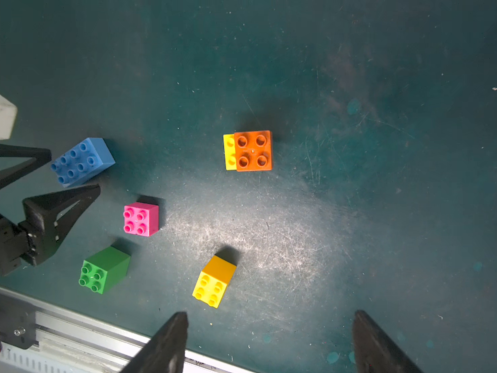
In the wrist view, the vertical jog that puts the tool tip in line with the yellow brick at pixel (228, 153) is 2.7 cm up.
The lateral correction needed for the yellow brick at pixel (228, 153) is to the left.
To face the orange square brick at pixel (252, 150) head-on, the hand should translate 0.9 cm left and 3.5 cm up.
The z-distance from the camera to the orange square brick at pixel (252, 150) is 19.7 cm.
